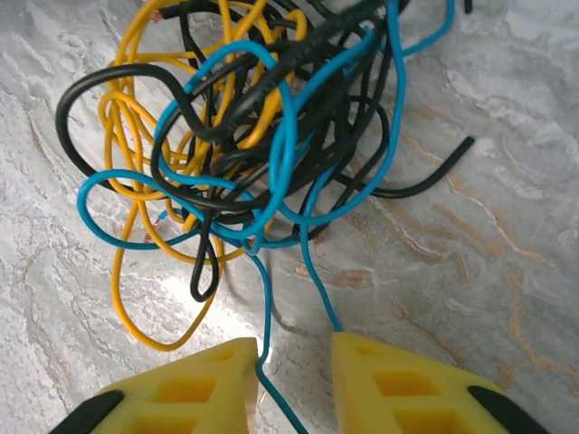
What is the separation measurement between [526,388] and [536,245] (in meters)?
0.037

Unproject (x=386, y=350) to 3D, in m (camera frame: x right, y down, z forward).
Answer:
(0.022, 0.030, 0.079)

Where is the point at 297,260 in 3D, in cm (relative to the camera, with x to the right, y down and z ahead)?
(0.2, 1.4, 11.1)

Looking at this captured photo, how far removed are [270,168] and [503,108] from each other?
0.072m

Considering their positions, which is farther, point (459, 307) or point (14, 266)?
point (14, 266)

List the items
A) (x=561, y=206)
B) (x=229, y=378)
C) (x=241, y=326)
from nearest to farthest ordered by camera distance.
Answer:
(x=229, y=378), (x=561, y=206), (x=241, y=326)

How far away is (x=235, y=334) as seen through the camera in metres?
0.116

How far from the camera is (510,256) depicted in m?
0.093

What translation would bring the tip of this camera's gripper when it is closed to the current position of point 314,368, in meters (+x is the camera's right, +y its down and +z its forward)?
(0.006, 0.011, 0.015)

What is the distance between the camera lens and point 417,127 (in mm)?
102

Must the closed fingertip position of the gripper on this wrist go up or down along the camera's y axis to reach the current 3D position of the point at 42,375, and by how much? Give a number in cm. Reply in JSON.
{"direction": "down", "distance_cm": 2.8}

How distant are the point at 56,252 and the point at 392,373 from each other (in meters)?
0.137

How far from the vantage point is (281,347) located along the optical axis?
111 millimetres

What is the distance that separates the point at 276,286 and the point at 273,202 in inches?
2.09

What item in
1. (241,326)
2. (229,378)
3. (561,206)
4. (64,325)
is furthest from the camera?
(64,325)

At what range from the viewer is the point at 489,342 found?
9.4 centimetres

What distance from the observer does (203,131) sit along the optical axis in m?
0.065

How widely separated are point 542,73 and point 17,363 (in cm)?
21.2

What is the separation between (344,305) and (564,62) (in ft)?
0.289

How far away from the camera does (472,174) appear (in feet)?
0.319

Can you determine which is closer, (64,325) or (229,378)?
(229,378)

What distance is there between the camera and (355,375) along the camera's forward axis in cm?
6.9

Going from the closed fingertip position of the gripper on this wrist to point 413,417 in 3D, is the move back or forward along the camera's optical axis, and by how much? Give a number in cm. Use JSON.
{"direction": "back", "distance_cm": 3.5}

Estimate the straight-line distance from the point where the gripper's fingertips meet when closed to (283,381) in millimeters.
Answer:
24

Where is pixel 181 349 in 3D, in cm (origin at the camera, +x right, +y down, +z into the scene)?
(-3.8, 4.6, 12.2)

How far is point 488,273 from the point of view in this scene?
0.311ft
